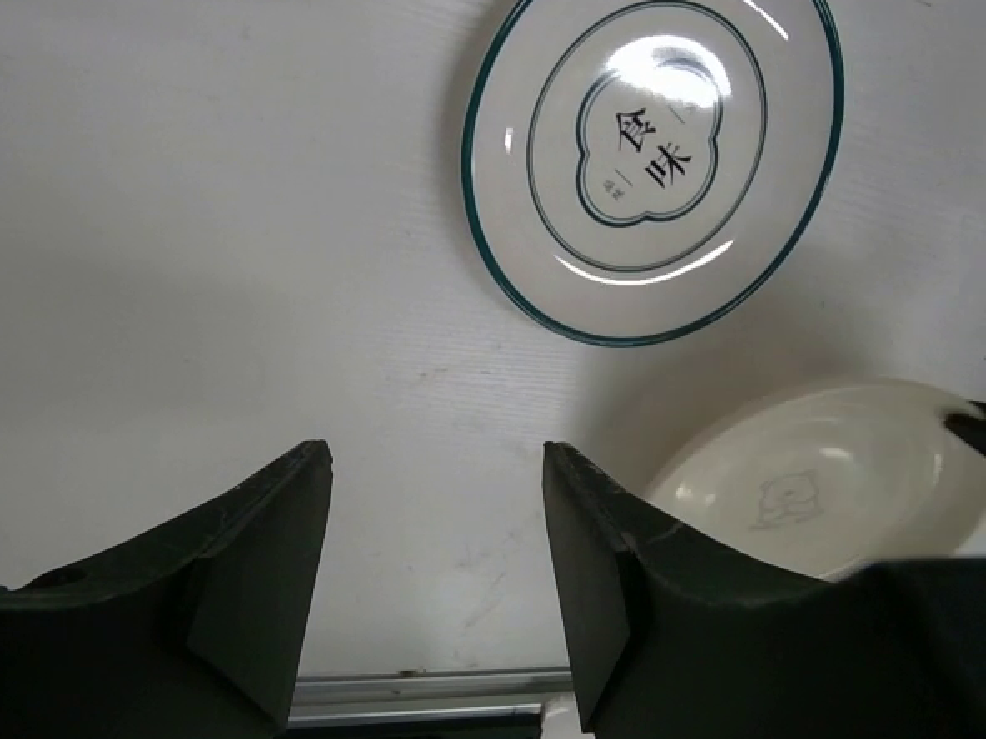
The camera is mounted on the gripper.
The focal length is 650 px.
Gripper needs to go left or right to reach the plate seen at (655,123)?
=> right
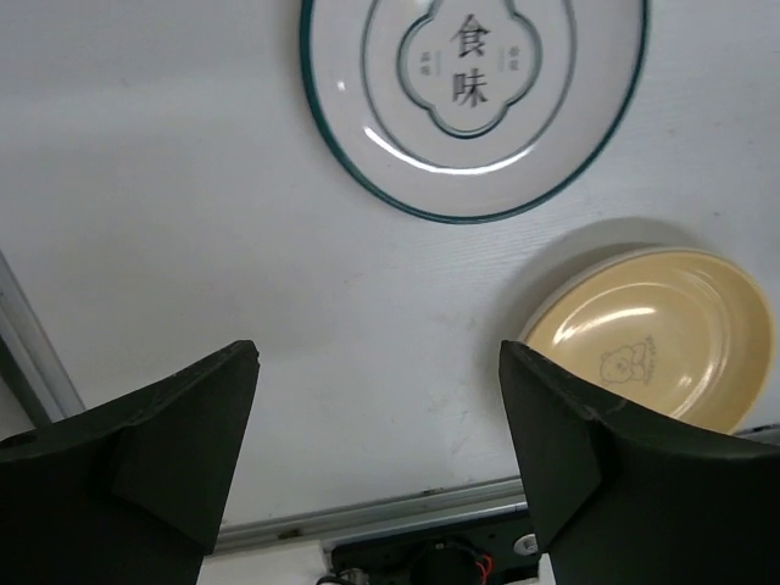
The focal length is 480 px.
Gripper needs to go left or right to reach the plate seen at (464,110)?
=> right
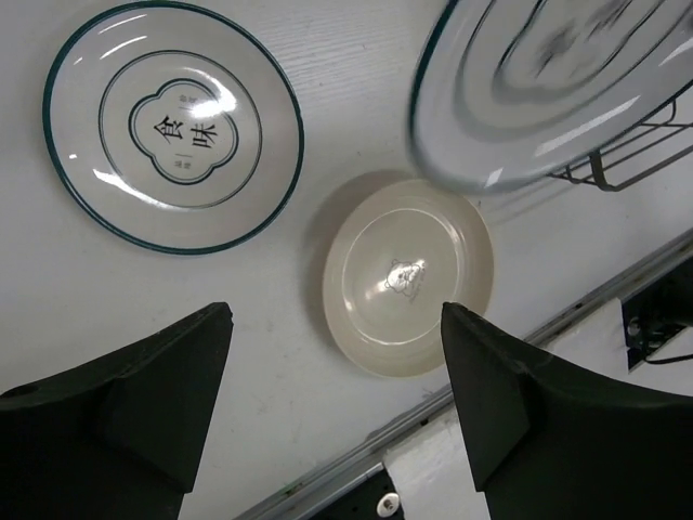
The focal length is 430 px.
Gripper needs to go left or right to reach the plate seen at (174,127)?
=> left
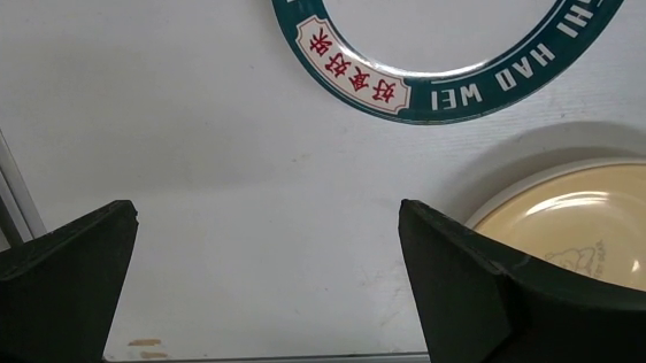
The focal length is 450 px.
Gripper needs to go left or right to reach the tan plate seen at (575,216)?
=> right
